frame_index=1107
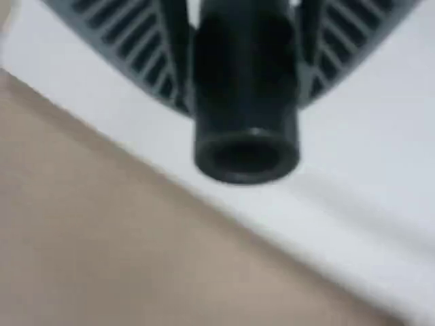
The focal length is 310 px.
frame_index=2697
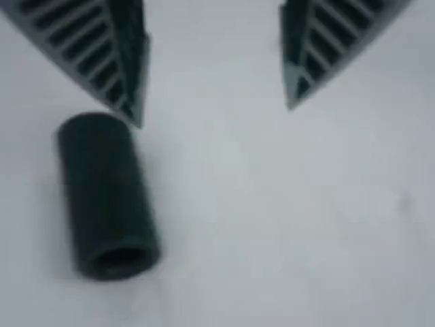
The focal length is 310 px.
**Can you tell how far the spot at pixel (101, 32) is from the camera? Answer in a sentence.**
Looking through the camera, the spot at pixel (101, 32) is about 6.8 cm away.

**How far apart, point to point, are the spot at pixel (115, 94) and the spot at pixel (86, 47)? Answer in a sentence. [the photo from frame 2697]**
The estimated distance from the spot at pixel (86, 47) to the spot at pixel (115, 94) is 1.7 cm.

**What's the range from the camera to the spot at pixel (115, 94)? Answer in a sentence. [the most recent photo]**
The depth of the spot at pixel (115, 94) is 8.3 cm.

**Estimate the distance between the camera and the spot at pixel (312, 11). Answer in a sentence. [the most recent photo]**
The spot at pixel (312, 11) has a depth from the camera of 6.9 cm.

